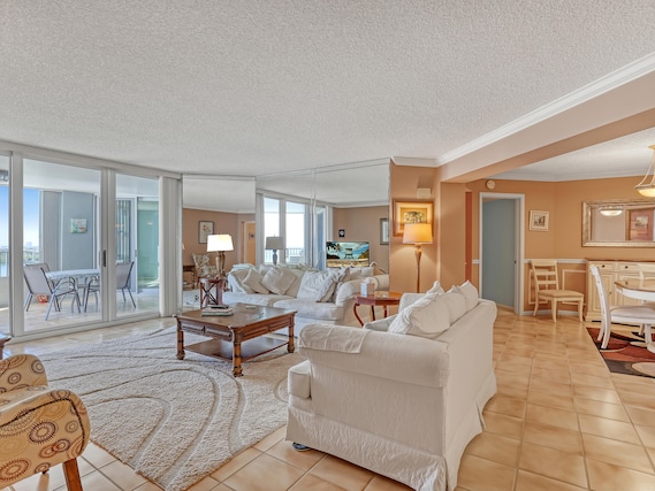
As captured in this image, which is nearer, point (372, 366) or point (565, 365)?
point (372, 366)

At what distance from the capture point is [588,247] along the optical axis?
598 cm

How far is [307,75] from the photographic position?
251 centimetres

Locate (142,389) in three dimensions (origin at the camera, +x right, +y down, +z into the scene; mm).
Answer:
(-1501, 1164, 2854)

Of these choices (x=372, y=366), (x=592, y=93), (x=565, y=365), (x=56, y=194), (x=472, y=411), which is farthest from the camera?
(x=56, y=194)

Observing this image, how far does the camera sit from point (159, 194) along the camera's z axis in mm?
5831

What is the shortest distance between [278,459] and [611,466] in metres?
1.83

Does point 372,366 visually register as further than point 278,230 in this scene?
No

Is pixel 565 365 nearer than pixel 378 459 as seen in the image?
No

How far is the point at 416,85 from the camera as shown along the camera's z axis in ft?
8.86

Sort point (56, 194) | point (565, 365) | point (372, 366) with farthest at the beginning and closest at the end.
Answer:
point (56, 194), point (565, 365), point (372, 366)

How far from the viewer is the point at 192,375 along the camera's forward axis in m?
3.16

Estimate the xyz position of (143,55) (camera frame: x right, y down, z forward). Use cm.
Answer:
(-116, -119, 221)

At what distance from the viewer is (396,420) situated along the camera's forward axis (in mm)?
1795

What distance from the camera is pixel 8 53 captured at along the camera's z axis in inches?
85.5

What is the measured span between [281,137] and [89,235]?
3.33 m

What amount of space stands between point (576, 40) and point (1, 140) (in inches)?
217

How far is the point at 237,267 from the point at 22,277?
2751 millimetres

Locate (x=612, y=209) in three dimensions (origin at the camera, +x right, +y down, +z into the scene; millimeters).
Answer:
(4570, -571, 5829)

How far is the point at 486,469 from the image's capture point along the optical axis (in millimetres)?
1920

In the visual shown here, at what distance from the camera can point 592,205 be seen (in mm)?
5937

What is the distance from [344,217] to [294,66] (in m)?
3.26

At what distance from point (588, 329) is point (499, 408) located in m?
3.47
